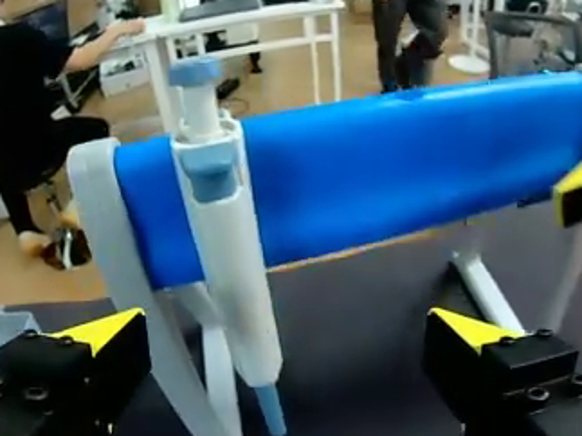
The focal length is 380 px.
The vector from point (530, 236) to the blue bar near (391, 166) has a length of 37 centimetres.
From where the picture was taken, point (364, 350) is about 35 centimetres away.
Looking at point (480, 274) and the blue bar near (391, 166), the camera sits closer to the blue bar near (391, 166).
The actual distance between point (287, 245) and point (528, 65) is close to 122 centimetres.
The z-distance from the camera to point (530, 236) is 42 centimetres.
